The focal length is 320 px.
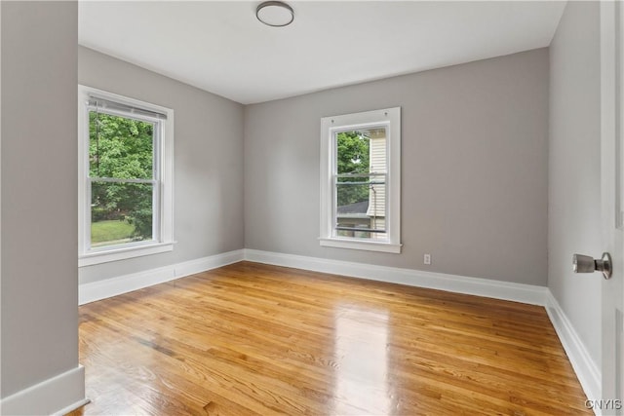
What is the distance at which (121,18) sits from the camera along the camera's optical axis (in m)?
2.66

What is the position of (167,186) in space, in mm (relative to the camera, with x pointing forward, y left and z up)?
(3984, 1792, 266)

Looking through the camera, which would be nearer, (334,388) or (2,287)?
(2,287)

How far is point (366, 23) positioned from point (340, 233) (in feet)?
8.42

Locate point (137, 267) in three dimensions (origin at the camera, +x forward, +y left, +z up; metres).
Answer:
(3.70, 2.00, -0.68)

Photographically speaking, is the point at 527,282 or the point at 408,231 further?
the point at 408,231

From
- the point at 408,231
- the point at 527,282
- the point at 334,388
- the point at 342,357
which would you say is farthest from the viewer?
the point at 408,231

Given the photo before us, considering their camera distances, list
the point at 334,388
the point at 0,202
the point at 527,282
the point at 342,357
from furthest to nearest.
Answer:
the point at 527,282
the point at 342,357
the point at 334,388
the point at 0,202

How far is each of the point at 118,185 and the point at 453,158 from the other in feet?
12.2

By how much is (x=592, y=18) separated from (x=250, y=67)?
9.75 ft

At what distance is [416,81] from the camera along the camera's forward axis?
3.76m

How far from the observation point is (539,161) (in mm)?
3129

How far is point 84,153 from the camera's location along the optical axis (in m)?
3.15

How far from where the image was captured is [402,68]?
3.64m

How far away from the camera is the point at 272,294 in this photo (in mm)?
3471

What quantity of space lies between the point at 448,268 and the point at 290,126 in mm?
2863

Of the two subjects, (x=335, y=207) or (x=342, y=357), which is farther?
(x=335, y=207)

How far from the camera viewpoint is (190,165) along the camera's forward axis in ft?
14.0

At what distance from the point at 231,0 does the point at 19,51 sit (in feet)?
4.94

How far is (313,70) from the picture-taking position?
371 cm

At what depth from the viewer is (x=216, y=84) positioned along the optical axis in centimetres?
420

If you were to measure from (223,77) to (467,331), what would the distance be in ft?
12.3

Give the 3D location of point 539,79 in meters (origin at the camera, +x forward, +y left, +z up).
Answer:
(3.11, -2.20, 1.24)
